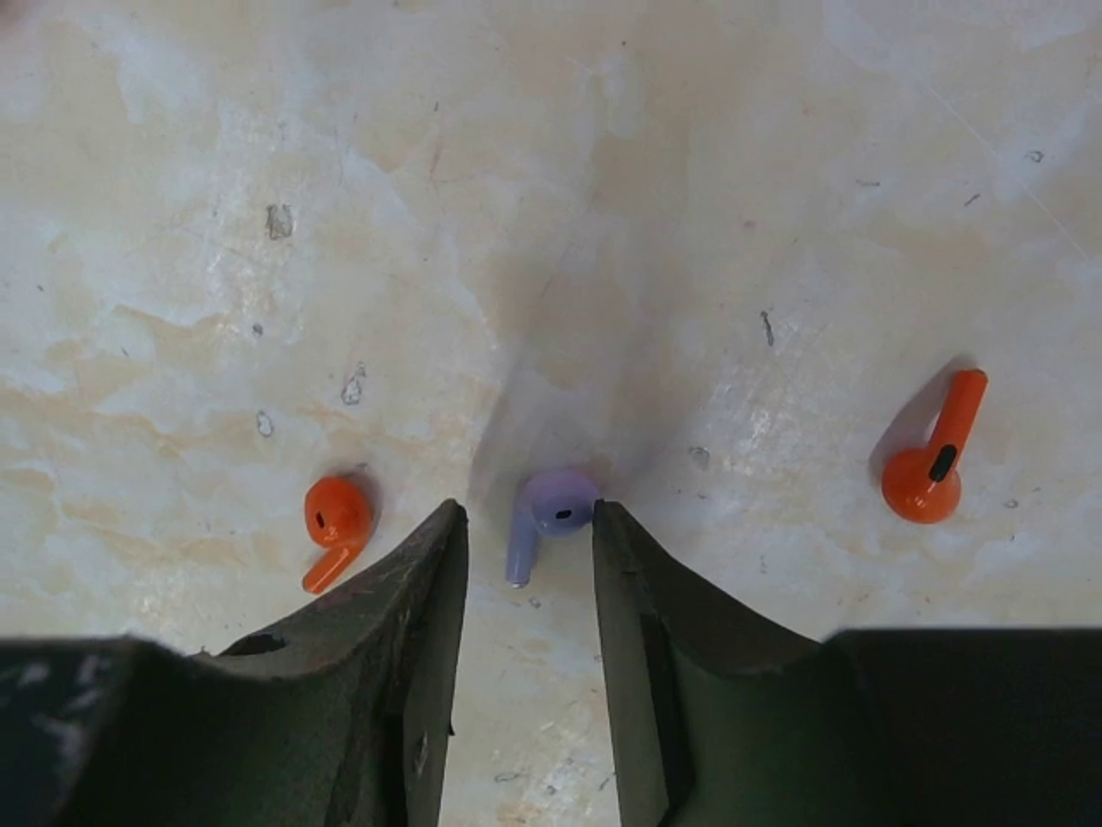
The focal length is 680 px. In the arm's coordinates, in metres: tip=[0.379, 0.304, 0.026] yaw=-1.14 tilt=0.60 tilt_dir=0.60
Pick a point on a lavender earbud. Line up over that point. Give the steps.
Lavender earbud: at (553, 507)
Going straight down, the gripper lands at: (535, 505)
Error right in the picture ≈ 0.004 m
Error up in the picture ≈ 0.000 m
Picture right, in the arm's axes = (cos(yaw), sin(yaw)) = (cos(-1.14), sin(-1.14)) = (0.418, -0.909)
Picture up, in the arm's axes = (-sin(yaw), cos(yaw)) = (0.909, 0.418)
Move = error right · picture right + error up · picture up = 0.004 · (0.418, -0.909) + 0.000 · (0.909, 0.418) = (0.002, -0.004) m
New position = tip + move = (0.379, 0.304) + (0.002, -0.004) = (0.381, 0.300) m
Distance to move = √(0.002² + (-0.004)²) = 0.004 m
Lined up before moving (within 0.02 m)? 0.004 < 0.02, so yes
